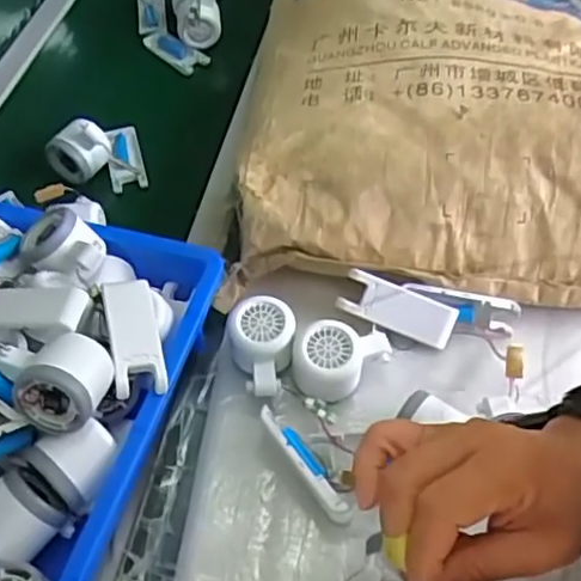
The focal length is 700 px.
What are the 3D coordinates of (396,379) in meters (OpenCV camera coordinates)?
(0.091, 0.077, 0.609)

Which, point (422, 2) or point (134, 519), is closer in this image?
point (134, 519)

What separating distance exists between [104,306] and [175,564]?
8.14 inches

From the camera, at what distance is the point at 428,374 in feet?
2.02

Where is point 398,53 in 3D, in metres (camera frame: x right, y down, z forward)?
(0.107, -0.236, 0.693)

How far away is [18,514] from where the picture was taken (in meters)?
0.49

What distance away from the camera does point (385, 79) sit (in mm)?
679

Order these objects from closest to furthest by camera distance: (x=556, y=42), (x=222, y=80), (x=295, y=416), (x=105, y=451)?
1. (x=105, y=451)
2. (x=295, y=416)
3. (x=556, y=42)
4. (x=222, y=80)

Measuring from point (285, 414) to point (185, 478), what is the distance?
0.10m

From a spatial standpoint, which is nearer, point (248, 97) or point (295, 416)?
point (295, 416)

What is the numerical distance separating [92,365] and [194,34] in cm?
54.4

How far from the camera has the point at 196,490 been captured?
1.815 ft

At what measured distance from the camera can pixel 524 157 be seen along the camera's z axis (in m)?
0.63

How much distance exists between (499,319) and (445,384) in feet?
0.27

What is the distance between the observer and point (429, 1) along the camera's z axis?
0.74 meters

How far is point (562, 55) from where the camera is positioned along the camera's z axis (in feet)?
2.36

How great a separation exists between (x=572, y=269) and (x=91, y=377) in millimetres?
423

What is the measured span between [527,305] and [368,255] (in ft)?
0.49

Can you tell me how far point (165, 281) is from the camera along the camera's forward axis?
648 mm

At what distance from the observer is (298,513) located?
1.798ft

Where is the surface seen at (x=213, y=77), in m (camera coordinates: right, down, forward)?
(-0.104, -0.288, 0.928)

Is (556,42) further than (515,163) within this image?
Yes

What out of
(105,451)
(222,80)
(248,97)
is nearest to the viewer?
(105,451)
